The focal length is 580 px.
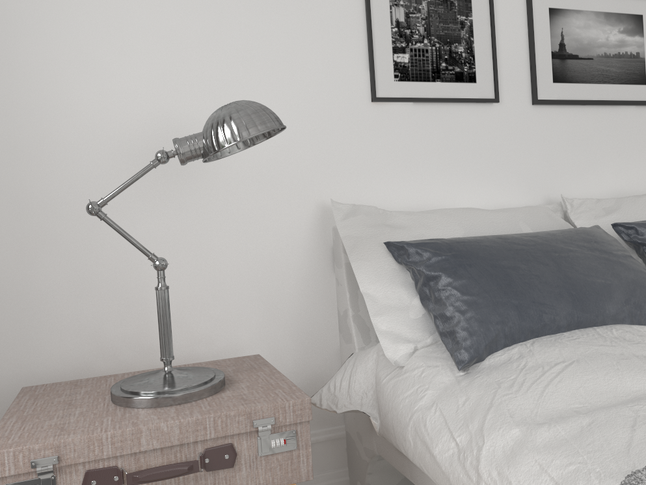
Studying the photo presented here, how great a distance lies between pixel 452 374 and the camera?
57.0 inches

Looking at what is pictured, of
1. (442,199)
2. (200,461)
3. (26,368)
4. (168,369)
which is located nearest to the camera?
(200,461)

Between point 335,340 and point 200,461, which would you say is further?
point 335,340

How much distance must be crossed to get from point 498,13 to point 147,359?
184 cm

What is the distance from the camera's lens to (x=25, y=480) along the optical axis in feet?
3.58

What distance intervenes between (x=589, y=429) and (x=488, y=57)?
1.60 meters

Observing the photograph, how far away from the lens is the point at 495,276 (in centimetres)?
157

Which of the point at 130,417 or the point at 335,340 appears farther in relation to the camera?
the point at 335,340

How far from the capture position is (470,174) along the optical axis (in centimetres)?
224

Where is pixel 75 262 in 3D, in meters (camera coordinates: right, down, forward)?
(-0.76, 0.06, 1.78)

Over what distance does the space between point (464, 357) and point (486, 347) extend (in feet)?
0.22

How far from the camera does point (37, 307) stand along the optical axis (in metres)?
1.74

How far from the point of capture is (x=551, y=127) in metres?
2.36

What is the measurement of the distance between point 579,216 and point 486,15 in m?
0.86

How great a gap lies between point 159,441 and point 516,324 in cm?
91

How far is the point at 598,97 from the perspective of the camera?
2434mm

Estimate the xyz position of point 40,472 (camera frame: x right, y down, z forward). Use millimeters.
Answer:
(-532, 433, 1090)

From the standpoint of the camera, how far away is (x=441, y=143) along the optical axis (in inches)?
86.4

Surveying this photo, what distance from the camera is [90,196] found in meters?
1.79

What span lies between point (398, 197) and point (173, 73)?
0.90 metres

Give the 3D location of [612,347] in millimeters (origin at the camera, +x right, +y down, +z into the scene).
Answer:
(709, 258, 1412)

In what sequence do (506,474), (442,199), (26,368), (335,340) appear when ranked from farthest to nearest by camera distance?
(442,199), (335,340), (26,368), (506,474)

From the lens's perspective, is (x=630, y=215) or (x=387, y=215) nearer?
(x=387, y=215)
